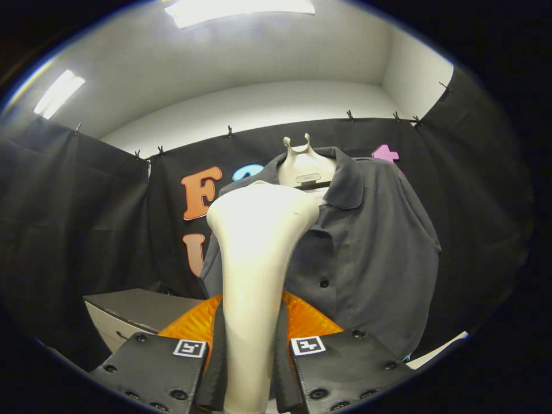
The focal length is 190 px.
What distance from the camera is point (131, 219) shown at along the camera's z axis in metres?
0.90

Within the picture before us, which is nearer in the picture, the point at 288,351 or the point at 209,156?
the point at 288,351

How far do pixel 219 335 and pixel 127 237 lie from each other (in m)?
1.13

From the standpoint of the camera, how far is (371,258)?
11.00 inches

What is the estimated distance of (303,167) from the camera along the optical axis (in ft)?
1.27

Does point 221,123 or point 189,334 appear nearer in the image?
point 189,334

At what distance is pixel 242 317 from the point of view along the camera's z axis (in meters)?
0.09

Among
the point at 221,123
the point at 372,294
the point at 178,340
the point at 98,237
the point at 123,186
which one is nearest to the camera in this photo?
the point at 178,340

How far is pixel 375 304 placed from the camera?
24.6 centimetres

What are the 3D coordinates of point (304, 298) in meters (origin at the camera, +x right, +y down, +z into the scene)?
(0.052, 0.172, 0.275)

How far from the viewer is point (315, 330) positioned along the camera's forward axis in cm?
7.8

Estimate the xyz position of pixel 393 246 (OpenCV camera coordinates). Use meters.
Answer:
(0.205, 0.074, 0.273)

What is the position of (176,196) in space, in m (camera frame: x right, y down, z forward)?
(-0.619, -0.078, 1.065)

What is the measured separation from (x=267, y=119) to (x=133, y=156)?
1374 mm

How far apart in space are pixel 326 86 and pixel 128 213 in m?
2.62

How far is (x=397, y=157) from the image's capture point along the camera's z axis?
2.874 ft

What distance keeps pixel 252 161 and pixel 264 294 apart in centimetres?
103.6

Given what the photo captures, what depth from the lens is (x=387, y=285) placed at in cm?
25.2

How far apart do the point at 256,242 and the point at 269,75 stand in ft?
8.71

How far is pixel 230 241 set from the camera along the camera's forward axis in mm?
121

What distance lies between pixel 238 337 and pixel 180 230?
110.3 cm

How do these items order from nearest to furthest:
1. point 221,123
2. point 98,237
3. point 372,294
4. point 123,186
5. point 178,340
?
point 178,340, point 372,294, point 98,237, point 123,186, point 221,123

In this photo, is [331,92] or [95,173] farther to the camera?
[331,92]
